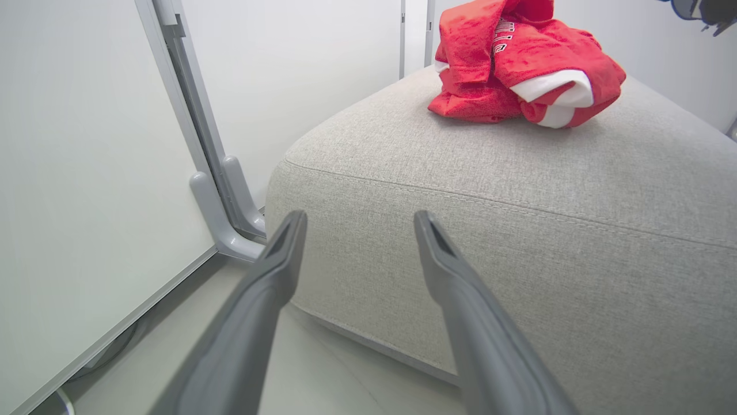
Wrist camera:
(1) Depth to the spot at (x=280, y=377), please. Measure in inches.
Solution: Around 17.3 inches
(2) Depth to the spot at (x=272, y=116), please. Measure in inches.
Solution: Around 27.1 inches
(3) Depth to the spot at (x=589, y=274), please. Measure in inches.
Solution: Around 8.2 inches
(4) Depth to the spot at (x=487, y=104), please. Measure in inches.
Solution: Around 11.6 inches
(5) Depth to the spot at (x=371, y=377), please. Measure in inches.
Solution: Around 17.1 inches
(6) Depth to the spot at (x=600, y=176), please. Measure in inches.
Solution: Around 9.0 inches
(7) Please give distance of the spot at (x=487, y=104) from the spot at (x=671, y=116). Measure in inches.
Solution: Around 8.6 inches
